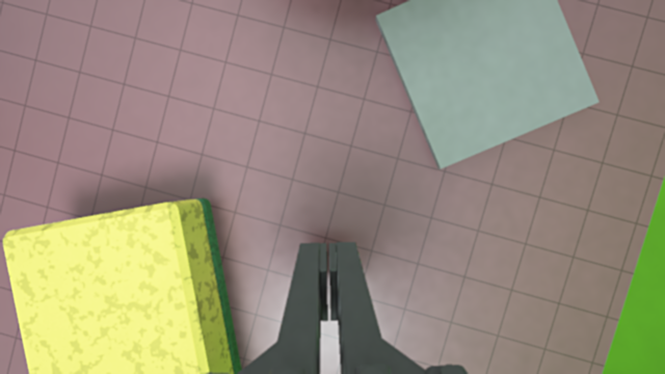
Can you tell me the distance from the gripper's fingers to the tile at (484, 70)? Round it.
around 10 cm

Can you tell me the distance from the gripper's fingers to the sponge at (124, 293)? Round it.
around 7 cm

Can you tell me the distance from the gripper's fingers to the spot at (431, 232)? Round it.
around 4 cm

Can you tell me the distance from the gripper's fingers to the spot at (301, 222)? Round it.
around 2 cm

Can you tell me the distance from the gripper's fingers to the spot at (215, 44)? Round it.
around 10 cm

